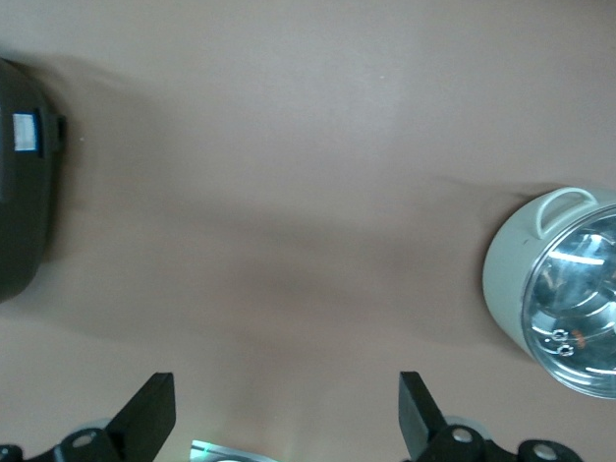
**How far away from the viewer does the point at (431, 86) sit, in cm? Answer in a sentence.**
Seen from the camera, the point at (431, 86) lies at a depth of 51.9 cm.

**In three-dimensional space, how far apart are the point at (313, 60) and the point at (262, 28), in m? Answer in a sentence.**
The Euclidean distance from the point at (313, 60) to the point at (262, 28) measures 0.080 m.

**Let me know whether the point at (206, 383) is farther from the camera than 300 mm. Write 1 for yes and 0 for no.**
1

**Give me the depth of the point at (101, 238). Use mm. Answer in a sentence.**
The estimated depth of the point at (101, 238) from the camera is 594 mm.

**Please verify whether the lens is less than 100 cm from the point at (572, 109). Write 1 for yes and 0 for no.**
1

